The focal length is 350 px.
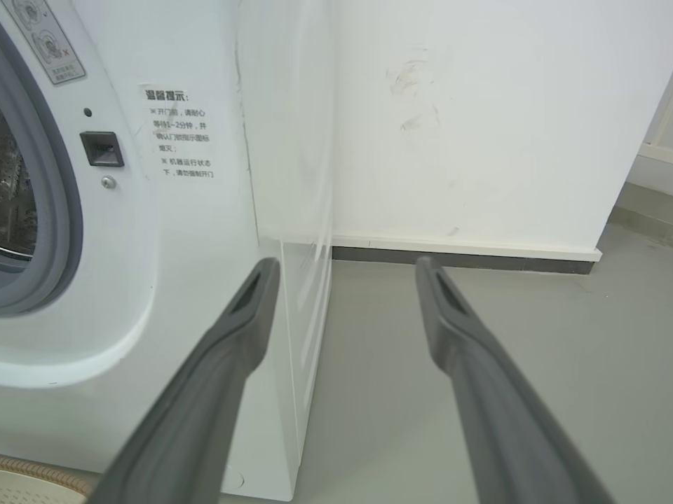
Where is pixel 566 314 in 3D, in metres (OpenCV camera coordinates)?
(0.535, 0.146, 0.786)

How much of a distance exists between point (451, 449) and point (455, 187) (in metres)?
0.56

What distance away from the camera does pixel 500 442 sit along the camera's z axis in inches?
2.41

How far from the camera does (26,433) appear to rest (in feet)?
1.38

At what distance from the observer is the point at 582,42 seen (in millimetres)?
639

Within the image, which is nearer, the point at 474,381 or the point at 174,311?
the point at 474,381

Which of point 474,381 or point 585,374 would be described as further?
point 585,374

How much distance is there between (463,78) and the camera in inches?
27.72

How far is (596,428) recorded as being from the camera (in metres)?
0.55

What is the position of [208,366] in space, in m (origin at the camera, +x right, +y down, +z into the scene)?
(-0.027, 0.024, 0.074)

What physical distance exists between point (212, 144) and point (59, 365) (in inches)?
12.84

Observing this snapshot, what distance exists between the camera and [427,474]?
50.2 centimetres

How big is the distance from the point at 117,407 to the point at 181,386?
0.37 meters

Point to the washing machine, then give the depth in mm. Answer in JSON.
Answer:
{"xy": [176, 246], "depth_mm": 231}

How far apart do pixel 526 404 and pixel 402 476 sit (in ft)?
1.76

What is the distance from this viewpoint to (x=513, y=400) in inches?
2.57

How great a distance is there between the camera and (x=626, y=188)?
1.19m

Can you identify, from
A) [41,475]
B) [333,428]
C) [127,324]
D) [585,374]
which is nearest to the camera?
[127,324]
